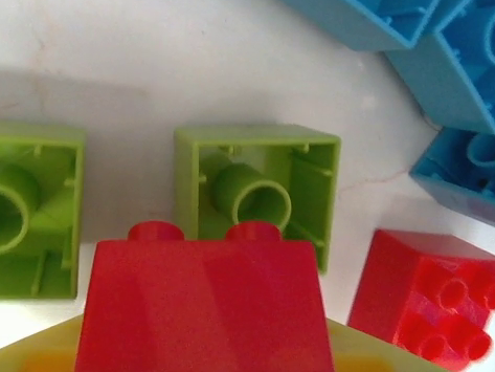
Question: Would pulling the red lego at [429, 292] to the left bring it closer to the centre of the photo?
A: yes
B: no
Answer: A

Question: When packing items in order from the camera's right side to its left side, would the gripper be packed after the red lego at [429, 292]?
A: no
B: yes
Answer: B

